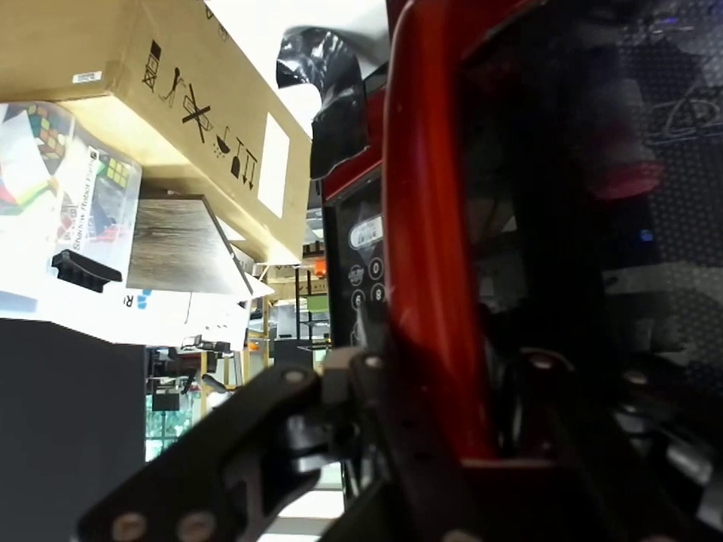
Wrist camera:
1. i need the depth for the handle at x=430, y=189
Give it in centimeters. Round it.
about 14 cm
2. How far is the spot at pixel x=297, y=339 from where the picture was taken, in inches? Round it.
about 154 in
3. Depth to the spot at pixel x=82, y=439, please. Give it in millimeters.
about 1511 mm
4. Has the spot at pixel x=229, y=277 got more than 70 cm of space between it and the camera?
yep
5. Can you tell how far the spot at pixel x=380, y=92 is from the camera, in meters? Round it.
about 0.28 m
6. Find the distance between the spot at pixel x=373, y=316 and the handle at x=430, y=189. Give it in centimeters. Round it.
about 4 cm
